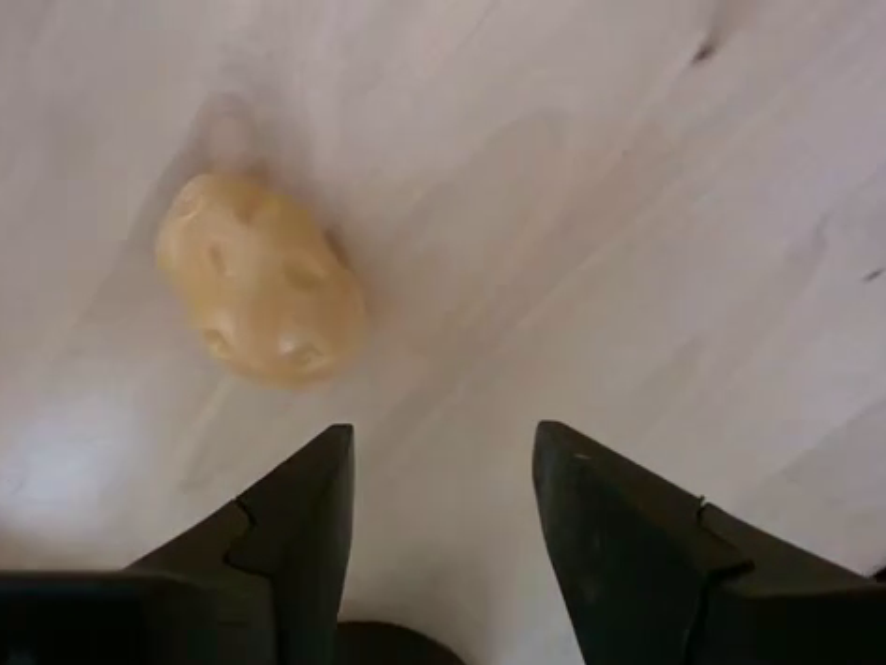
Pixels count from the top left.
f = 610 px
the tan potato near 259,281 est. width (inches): 1.6
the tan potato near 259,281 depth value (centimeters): 13.9
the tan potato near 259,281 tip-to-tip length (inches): 2.3
